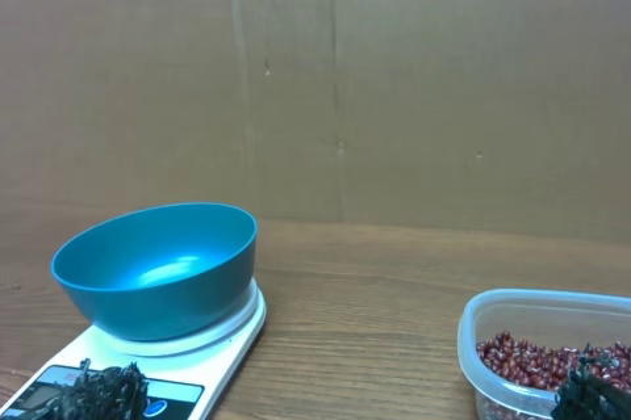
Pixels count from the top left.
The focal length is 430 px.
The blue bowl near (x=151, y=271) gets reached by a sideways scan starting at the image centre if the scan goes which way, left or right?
left
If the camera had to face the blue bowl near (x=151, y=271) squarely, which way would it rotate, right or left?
left
